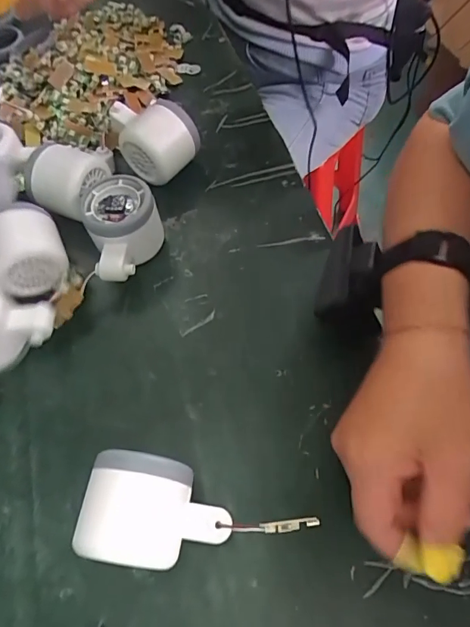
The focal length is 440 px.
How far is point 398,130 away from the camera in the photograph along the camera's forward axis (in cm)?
98.3

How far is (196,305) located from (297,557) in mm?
193

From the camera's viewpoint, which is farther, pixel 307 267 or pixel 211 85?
pixel 211 85

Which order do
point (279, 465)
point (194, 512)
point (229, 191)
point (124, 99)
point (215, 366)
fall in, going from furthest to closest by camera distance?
point (124, 99) > point (229, 191) > point (215, 366) > point (279, 465) > point (194, 512)

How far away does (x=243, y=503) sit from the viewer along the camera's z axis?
0.929 ft

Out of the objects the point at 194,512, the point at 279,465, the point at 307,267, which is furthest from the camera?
the point at 307,267

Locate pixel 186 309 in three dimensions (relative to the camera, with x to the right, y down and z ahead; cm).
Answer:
(-3.9, -0.3, 36.0)

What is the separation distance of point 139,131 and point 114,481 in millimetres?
290

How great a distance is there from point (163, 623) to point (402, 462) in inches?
6.49

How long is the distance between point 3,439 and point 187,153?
281 mm

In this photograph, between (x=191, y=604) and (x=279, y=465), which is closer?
(x=191, y=604)

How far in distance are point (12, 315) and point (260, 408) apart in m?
0.189

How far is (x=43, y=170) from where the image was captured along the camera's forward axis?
1.224ft

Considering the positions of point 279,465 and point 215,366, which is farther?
point 215,366

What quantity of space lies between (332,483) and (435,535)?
0.237 ft

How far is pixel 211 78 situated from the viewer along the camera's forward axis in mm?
501

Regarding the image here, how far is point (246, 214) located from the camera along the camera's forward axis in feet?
1.310

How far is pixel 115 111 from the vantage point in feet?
1.332

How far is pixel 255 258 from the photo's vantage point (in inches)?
14.89

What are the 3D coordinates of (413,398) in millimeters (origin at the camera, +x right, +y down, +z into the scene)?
(92, 44, 228)

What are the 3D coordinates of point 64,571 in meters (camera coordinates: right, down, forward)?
(-0.104, 0.157, 0.270)

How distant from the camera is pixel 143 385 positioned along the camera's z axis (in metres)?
0.329

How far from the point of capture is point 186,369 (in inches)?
13.07
